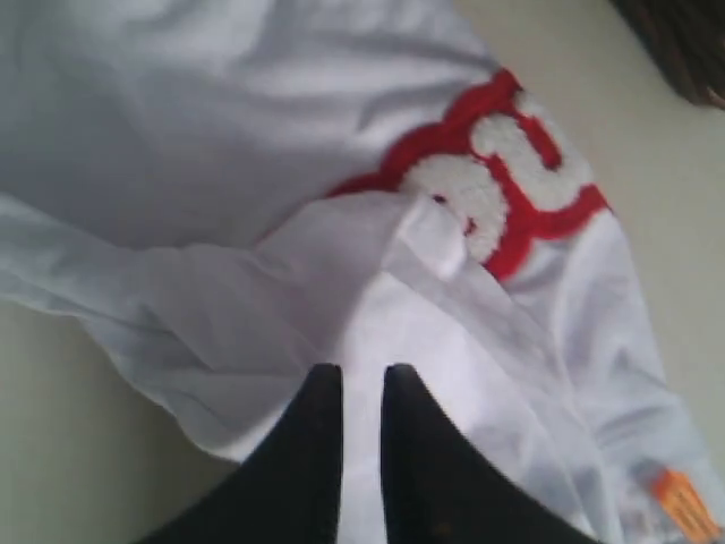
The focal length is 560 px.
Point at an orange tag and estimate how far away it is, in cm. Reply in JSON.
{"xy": [680, 499], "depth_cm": 24.0}
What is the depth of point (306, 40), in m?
0.231
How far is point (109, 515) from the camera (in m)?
0.195
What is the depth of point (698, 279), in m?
0.294
